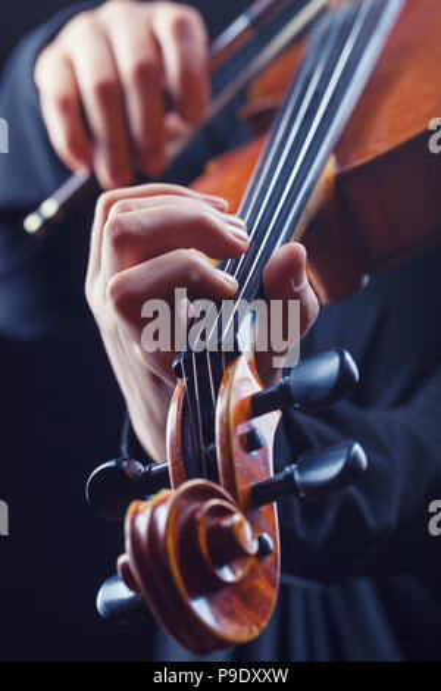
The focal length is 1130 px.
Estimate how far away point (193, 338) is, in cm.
36.6
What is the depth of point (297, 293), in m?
0.376
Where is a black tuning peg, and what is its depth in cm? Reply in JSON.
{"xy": [313, 474], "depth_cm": 31.5}
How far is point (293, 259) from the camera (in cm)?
37.1
